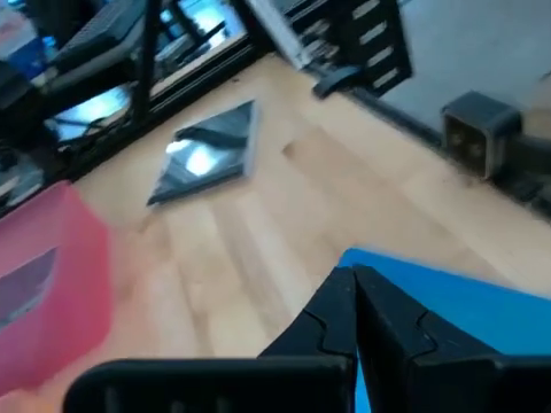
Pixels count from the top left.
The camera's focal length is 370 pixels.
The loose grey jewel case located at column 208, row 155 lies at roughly 43.7cm from the camera.
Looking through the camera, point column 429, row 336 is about 6.2cm away.
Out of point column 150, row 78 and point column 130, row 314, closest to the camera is point column 130, row 314.
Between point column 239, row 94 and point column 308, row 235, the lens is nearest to point column 308, row 235.
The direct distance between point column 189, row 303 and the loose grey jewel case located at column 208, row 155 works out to 19.0cm.
